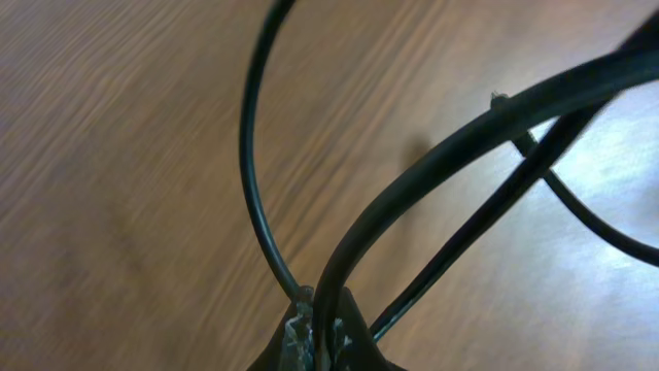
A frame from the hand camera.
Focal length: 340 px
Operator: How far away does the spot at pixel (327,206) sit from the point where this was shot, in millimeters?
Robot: Around 216 millimeters
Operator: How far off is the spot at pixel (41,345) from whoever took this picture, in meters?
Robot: Around 0.191 meters
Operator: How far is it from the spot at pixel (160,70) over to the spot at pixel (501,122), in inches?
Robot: Around 9.5 inches
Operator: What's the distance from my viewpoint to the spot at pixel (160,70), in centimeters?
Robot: Around 23.5 centimeters
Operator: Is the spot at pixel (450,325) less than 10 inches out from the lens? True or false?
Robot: True
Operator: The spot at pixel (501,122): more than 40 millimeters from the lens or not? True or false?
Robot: True
